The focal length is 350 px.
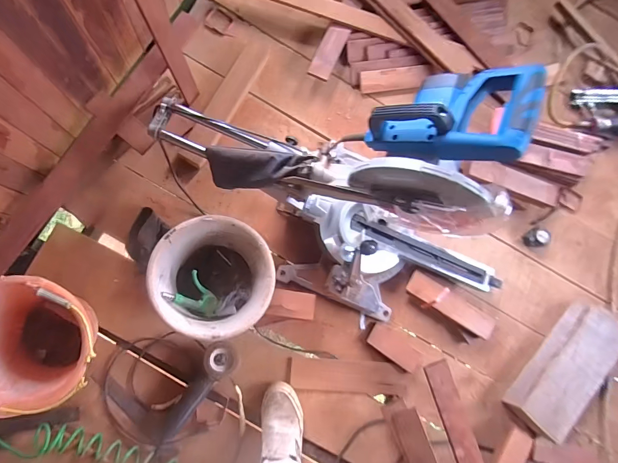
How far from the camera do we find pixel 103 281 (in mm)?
873

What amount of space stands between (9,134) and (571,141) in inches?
60.37

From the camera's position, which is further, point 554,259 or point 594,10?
point 594,10

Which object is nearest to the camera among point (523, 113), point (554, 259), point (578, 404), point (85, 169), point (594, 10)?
point (523, 113)

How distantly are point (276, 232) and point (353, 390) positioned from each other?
48.8 centimetres

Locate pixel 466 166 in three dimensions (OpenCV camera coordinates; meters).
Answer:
(0.456, -0.192, 1.074)

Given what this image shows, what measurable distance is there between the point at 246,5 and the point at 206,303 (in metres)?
0.922

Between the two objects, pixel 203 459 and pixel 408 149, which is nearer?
pixel 408 149

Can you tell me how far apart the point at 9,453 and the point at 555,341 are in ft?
4.848

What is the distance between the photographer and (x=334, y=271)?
949 mm

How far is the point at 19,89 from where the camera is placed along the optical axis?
2.219 feet

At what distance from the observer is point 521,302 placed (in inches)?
44.29

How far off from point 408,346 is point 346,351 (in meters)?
0.178

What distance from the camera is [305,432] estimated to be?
0.933 meters

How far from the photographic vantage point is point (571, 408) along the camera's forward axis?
3.402 ft

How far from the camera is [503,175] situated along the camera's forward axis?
3.620 ft

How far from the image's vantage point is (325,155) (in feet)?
2.497

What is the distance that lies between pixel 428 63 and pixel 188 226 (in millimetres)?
884

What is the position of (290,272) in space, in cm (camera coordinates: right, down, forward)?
(-5.7, 11.3, 96.6)

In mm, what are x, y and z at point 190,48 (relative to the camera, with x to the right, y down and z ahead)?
(-360, -549, 1013)

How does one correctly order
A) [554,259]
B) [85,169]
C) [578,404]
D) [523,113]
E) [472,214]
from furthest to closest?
[554,259]
[578,404]
[85,169]
[472,214]
[523,113]

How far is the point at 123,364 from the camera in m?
0.886
